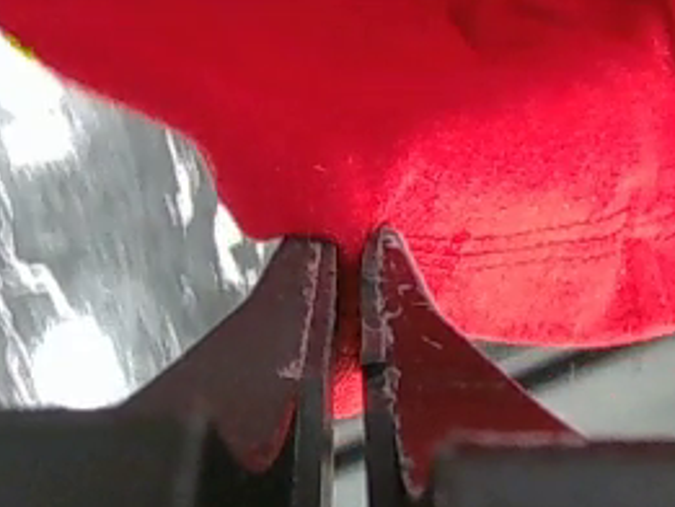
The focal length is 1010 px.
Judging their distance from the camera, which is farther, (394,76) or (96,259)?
(96,259)

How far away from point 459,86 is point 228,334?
0.094 m

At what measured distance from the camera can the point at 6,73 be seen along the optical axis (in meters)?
0.220

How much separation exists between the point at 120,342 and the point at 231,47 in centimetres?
11.2

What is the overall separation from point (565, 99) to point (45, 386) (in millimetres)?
161

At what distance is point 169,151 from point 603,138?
114mm

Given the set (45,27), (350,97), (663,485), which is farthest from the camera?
(45,27)

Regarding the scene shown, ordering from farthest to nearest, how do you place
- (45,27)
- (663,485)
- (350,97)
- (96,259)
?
1. (96,259)
2. (45,27)
3. (350,97)
4. (663,485)

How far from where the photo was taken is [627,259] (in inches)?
7.34

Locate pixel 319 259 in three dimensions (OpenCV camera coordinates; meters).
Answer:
(-0.002, 0.001, 0.127)

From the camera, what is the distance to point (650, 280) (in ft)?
0.621

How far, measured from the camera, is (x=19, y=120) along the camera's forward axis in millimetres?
228

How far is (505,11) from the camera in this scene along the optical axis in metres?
0.222

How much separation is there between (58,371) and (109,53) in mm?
109

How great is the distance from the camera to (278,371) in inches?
3.57

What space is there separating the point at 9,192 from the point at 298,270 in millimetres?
136

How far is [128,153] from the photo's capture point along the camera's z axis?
0.246 meters

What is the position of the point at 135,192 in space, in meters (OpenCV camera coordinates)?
(-0.050, -0.015, 0.253)

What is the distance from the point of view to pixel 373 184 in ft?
0.487

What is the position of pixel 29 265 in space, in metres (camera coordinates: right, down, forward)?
(-0.075, 0.002, 0.250)

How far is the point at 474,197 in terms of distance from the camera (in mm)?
164

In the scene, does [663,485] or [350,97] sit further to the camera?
[350,97]
